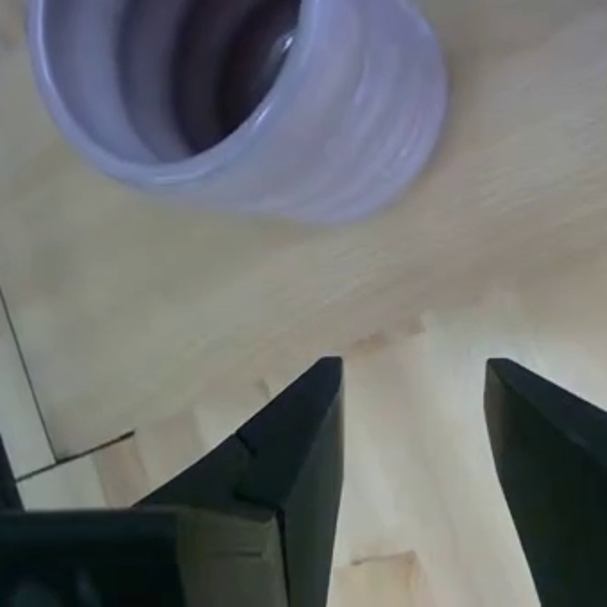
Q: how far forward along the approach axis is the purple tumbler near (190, 51) relative to the finger tips
A: 101 millimeters
Q: Measure the sideways offset of the purple tumbler near (190, 51) from the jaws.
A: Left: 69 millimeters
Q: Does the hand have to go higher or lower in its camera image to point at the purple tumbler near (190, 51)?
A: Up
